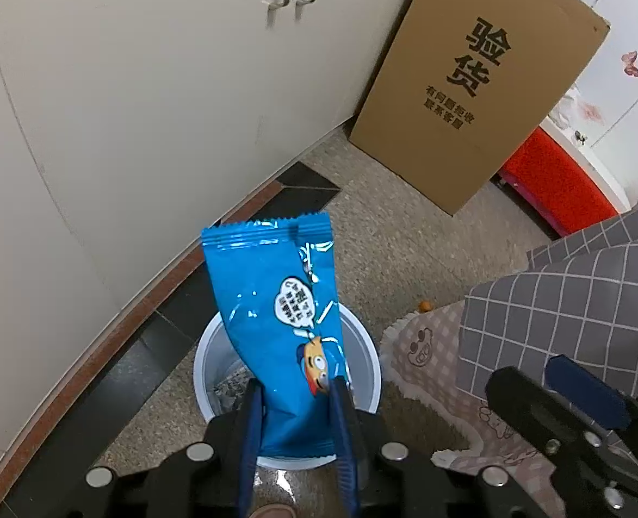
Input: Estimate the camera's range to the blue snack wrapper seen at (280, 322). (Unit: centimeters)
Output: That's 12.1 cm.
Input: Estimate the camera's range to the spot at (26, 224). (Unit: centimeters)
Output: That's 24.3 cm.
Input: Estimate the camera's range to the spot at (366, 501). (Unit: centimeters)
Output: That's 5.9 cm.
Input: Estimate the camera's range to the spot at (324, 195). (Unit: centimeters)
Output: That's 92.0 cm.
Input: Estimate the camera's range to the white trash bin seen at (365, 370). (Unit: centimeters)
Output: That's 45.2 cm.
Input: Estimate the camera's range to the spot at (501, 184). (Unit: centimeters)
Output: That's 124.4 cm.
